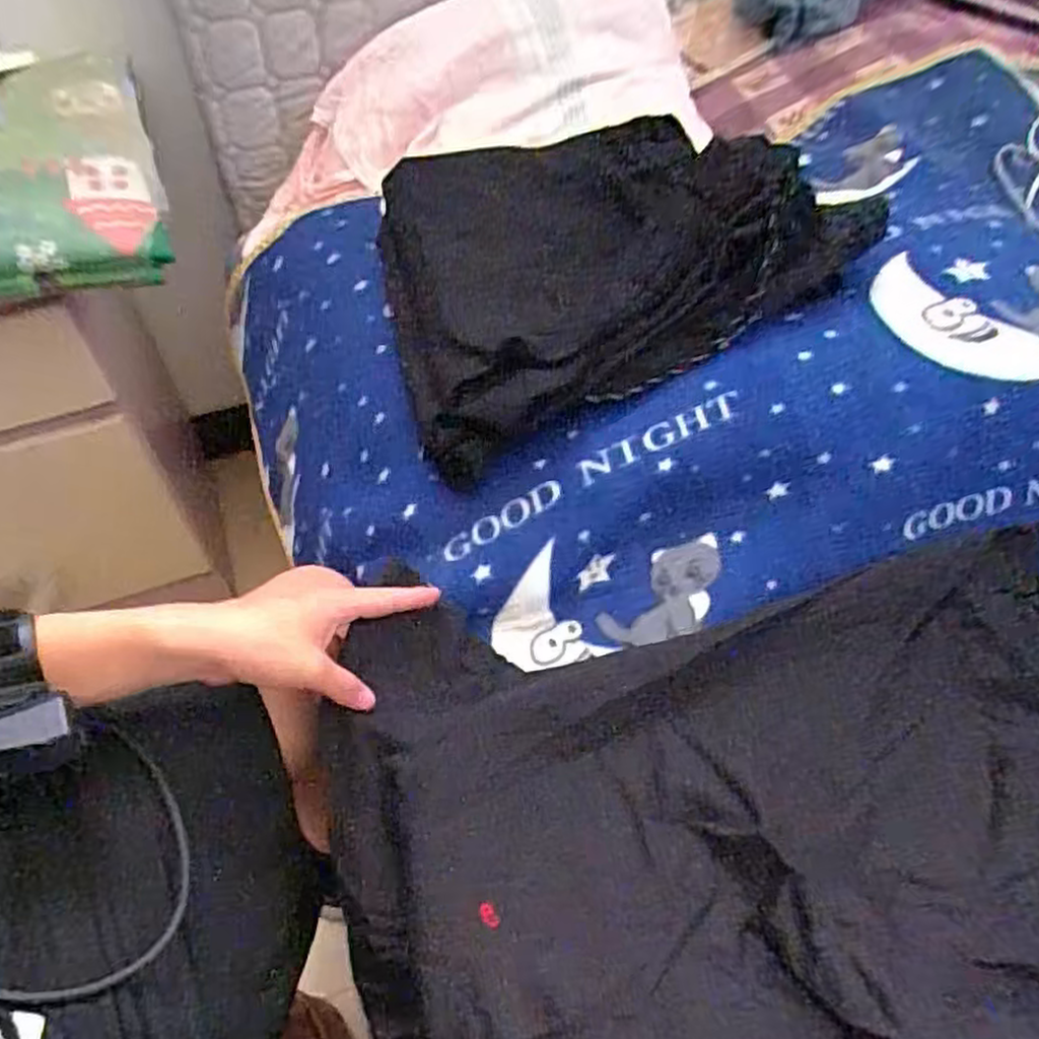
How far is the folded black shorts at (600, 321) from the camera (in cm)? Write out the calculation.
Edges: (421, 447), (888, 201)
Real size ≈ 45.4 cm
Size in pixels = √((888 - 421)² + (447 - 201)²) = 528 px
Focal length ≈ 740 px
Depth = focal length · real size / size in pixels = 740 · 45.4 / 528 = 63.6 cm
